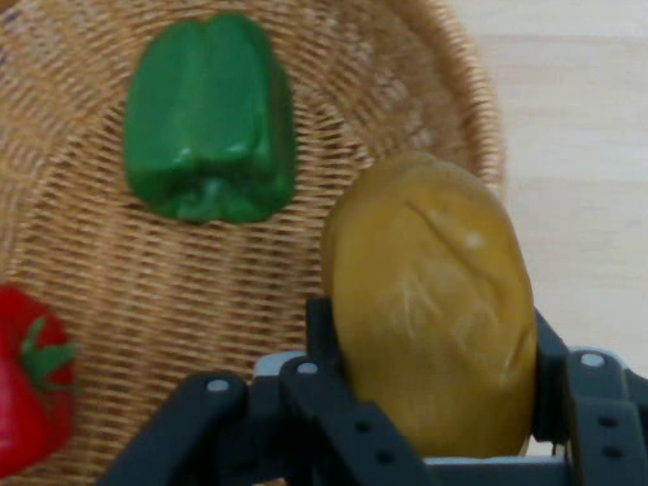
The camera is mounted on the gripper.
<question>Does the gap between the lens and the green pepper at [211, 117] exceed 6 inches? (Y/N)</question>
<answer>Y</answer>
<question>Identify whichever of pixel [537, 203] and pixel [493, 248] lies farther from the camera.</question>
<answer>pixel [537, 203]</answer>
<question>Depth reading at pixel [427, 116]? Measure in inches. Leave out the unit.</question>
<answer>12.9</answer>
